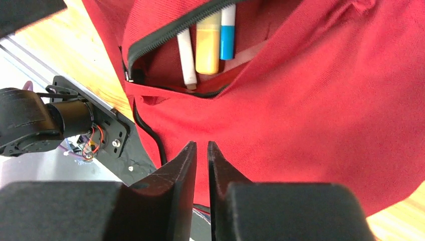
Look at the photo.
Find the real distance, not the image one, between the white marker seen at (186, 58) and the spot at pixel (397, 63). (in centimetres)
That's roughly 17.5 centimetres.
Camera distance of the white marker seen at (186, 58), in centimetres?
Around 21.6 centimetres.
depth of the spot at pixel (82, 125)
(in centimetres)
Around 36.6 centimetres.
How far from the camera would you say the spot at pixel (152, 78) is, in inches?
About 9.0 inches.
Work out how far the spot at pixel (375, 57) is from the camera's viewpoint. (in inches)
About 6.5 inches.
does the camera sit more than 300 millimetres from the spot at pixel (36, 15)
no
